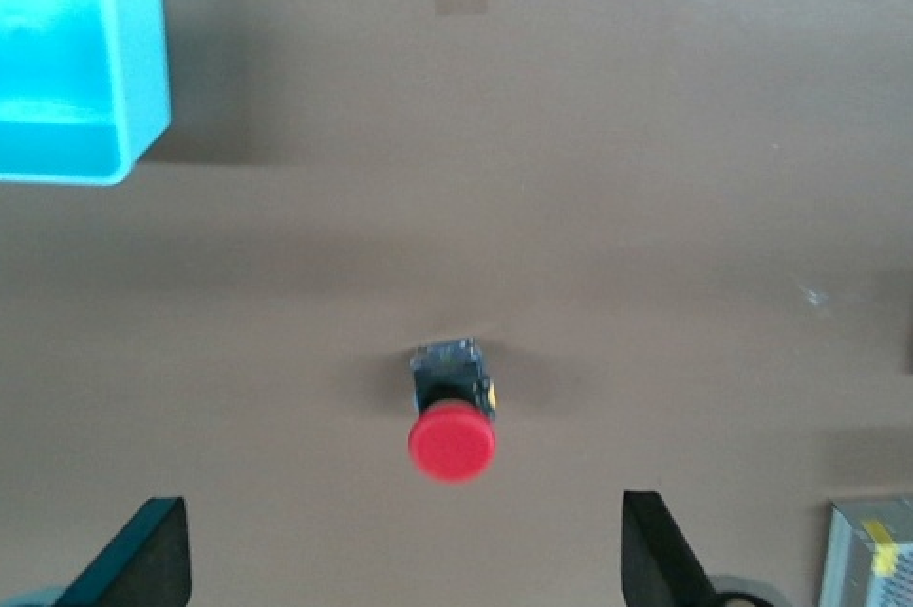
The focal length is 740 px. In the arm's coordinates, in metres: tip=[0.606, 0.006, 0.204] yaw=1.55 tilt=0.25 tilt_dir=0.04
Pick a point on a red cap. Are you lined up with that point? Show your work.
Red cap: pixel (452, 442)
Where the gripper would land: (427, 217)
Error right in the picture ≈ 0.011 m
Error up in the picture ≈ -0.080 m
Picture right, in the arm's axes = (cos(yaw), sin(yaw)) = (cos(1.55), sin(1.55)) = (0.021, 1.000)
Picture up, in the arm's axes = (-sin(yaw), cos(yaw)) = (-1.000, 0.021)
Move = error right * picture right + error up * picture up = 0.011 * (0.021, 1.000) + (-0.080) * (-1.000, 0.021) = (0.080, 0.009) m
New position = tip + move = (0.606, 0.006) + (0.080, 0.009) = (0.686, 0.015) m
Length of the move = sqrt(0.080^2 + 0.009^2) = 0.081 m
Lined up (within 0.02 m)? 0.081 >= 0.02, so no
